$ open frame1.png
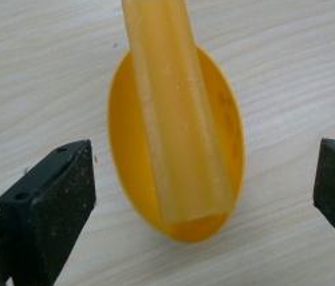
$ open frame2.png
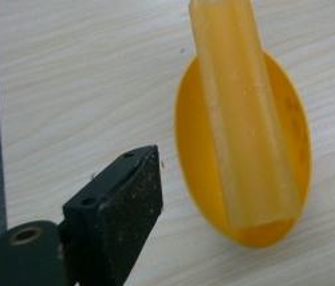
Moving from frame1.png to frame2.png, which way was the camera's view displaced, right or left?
left
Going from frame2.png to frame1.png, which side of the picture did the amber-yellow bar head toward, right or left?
left
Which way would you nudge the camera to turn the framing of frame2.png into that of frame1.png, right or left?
right
